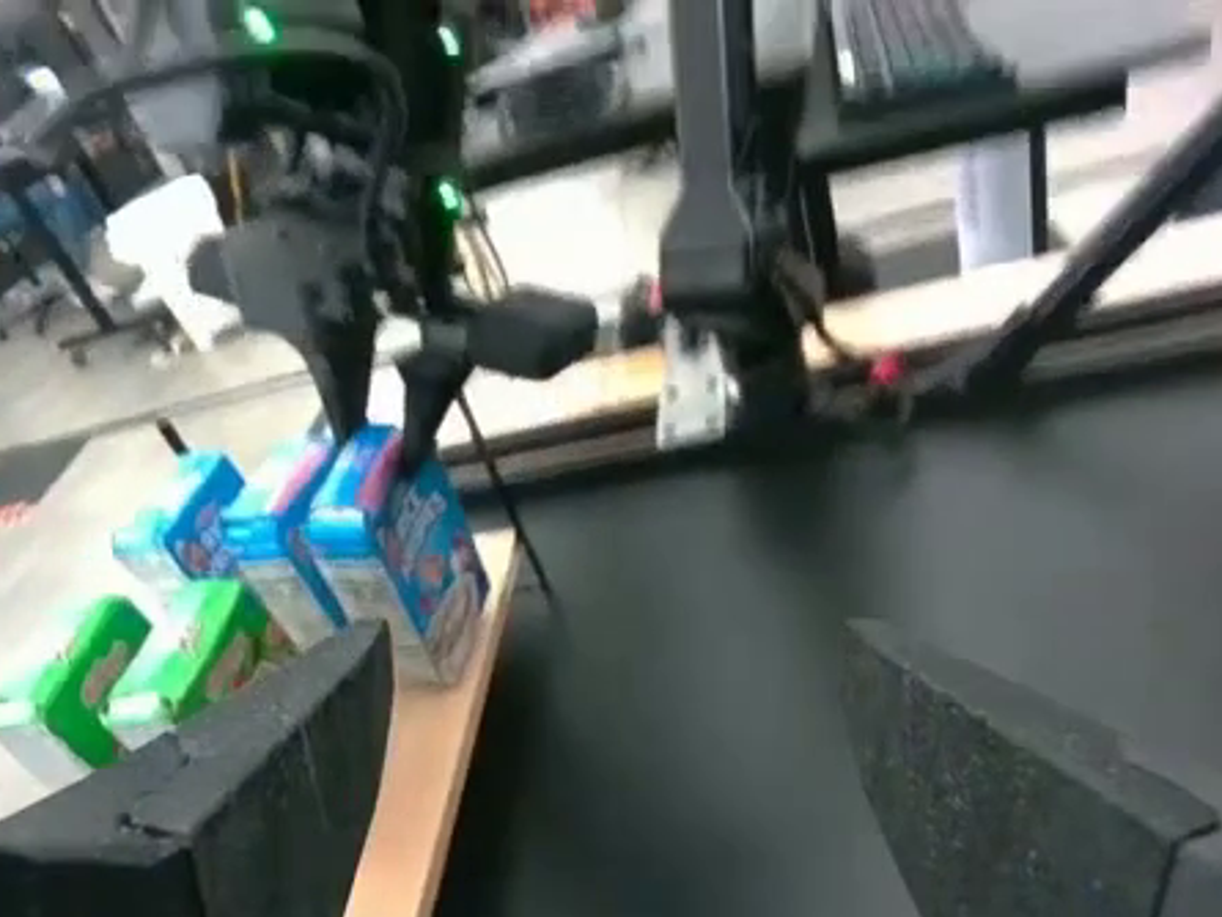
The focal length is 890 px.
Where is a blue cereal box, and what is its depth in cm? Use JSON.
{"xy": [385, 531], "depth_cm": 42.3}
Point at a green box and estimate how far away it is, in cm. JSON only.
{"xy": [196, 660], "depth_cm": 36.3}
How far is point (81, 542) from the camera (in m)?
2.901
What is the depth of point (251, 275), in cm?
34.5
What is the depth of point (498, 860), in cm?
43.6
